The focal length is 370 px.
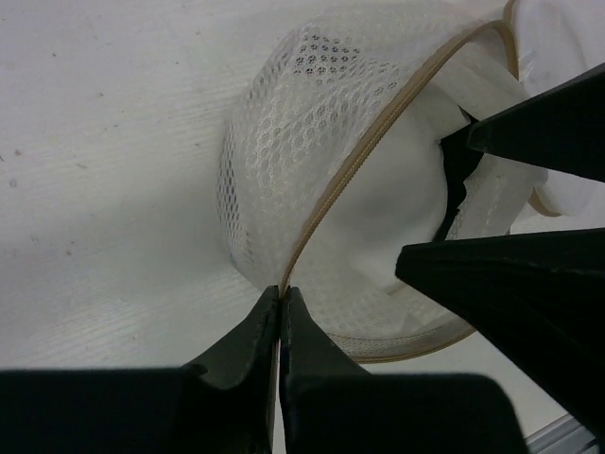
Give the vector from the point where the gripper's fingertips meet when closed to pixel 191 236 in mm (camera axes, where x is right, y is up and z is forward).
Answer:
(-63, 20, 76)

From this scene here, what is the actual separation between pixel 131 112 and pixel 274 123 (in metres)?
0.109

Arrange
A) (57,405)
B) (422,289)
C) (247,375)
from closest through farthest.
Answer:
(57,405)
(247,375)
(422,289)

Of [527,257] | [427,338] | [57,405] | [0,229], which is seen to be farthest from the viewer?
[0,229]

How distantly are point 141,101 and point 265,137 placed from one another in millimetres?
106

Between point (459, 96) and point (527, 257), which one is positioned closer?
point (527, 257)

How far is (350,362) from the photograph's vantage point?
76 mm

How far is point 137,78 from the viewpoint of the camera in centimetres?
20.4

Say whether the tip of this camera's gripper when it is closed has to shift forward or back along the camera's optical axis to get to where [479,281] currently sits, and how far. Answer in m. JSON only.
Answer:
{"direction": "back", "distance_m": 0.048}

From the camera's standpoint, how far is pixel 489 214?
20.1cm

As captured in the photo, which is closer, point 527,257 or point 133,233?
point 527,257

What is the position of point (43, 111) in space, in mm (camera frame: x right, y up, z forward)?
(-140, 63, 192)

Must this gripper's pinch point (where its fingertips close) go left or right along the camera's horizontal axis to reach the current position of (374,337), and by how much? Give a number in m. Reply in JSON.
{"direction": "right", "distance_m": 0.038}

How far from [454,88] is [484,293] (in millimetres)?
127

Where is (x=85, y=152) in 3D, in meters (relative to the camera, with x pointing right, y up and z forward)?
(-0.123, 0.043, 0.201)

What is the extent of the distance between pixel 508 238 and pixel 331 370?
2.34 inches

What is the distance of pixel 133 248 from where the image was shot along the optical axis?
0.215 metres

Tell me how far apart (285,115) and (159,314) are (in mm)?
151

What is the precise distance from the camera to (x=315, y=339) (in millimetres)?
92

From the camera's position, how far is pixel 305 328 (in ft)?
0.324

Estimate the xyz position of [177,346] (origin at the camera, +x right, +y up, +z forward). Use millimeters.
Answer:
(-83, -73, 231)

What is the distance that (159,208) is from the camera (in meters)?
0.216

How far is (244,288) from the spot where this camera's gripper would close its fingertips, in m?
0.097

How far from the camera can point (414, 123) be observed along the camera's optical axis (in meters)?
0.215

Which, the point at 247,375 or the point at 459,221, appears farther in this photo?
the point at 459,221

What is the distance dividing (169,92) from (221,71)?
33 mm

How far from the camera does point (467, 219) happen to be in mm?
214
